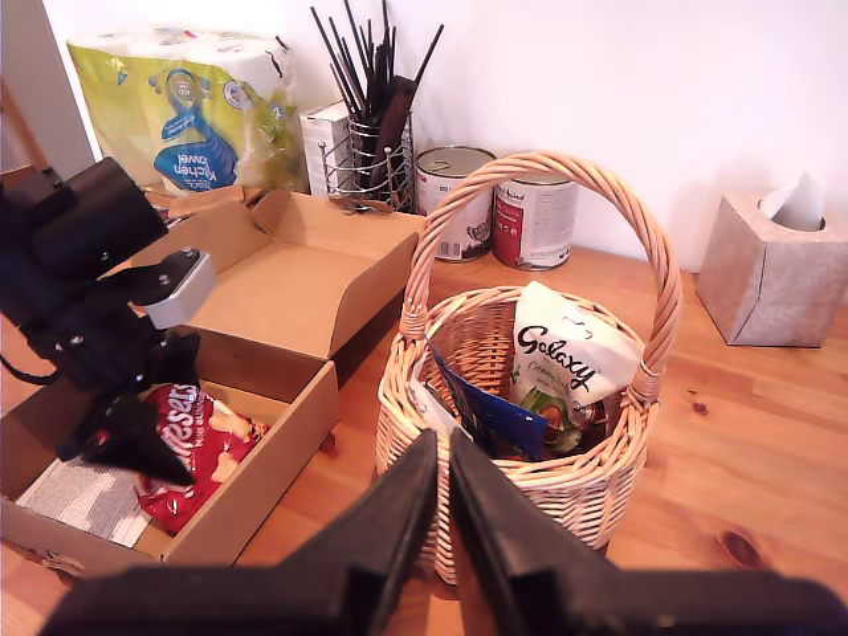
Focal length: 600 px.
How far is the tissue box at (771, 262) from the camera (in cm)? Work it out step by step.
Actual span ~ 16.1 cm
Edge pixels: (771, 192), (771, 346)
Apparent span = 346 - 192 = 154 px
Depth = focal length * actual span / apparent span = 600 * 16.1 / 154 = 62.7 cm
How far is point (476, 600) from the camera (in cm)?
9.5
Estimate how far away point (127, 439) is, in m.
0.387
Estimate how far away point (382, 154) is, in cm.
77.0
